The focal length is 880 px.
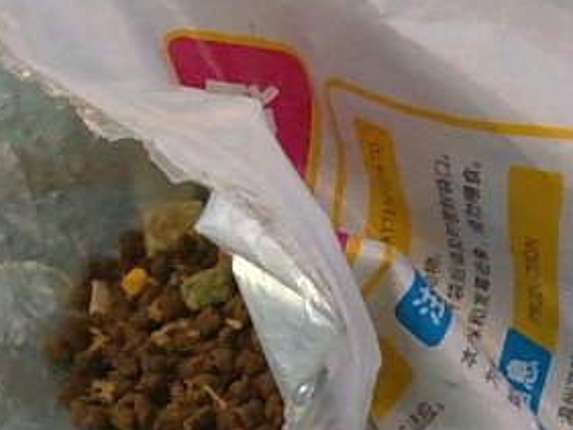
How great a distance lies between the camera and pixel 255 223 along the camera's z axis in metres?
0.108

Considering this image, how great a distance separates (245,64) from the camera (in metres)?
0.163

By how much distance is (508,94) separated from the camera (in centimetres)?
14.5

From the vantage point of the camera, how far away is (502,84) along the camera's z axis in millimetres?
145

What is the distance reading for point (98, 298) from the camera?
0.937 ft
